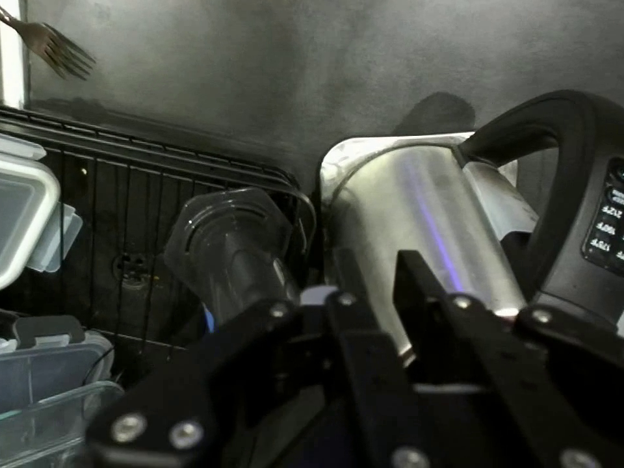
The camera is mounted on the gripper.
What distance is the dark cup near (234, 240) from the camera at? 340 mm.
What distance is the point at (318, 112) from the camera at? 403 mm.
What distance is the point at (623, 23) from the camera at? 369 mm.
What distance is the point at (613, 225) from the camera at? 207 mm.
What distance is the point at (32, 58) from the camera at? 397 mm.
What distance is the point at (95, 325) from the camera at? 461 mm.
